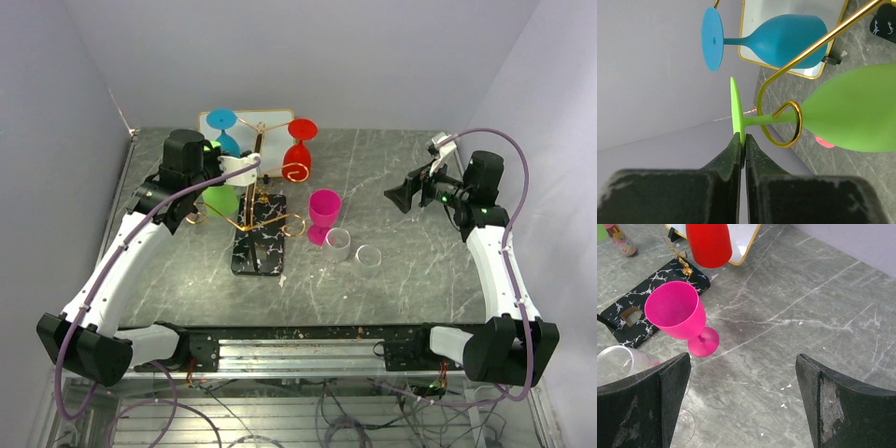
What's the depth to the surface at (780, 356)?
The surface at (780, 356) sits about 15.9 inches away.
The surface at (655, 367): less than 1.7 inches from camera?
no
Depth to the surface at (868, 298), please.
It's 17.4 inches away.
